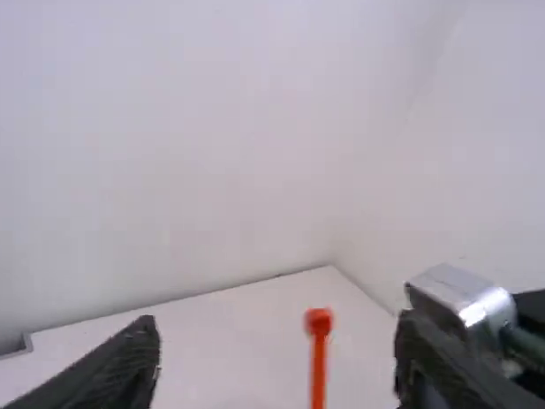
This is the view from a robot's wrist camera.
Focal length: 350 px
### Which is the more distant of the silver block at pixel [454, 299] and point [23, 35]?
The more distant is point [23, 35].

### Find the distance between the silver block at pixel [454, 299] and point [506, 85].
Best guess: 0.78m.

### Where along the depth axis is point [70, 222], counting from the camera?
I'd say 0.46m.

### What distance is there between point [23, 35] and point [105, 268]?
Around 0.33m, point to point.

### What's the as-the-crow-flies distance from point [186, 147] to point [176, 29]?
About 0.16m, straight-line.

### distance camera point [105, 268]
It's roughly 0.53m from the lens.

